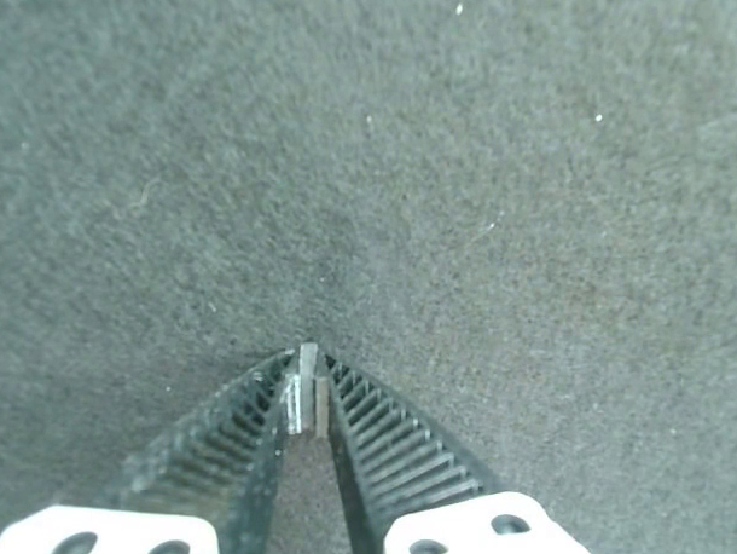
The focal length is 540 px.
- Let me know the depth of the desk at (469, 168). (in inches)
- About 5.6 in.
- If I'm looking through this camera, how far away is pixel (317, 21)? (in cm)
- About 13.4 cm.
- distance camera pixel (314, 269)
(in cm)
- About 14.4 cm.
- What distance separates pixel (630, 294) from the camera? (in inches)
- About 6.0 in.
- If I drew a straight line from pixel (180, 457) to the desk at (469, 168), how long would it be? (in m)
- About 0.096 m.
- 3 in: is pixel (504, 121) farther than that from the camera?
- Yes.
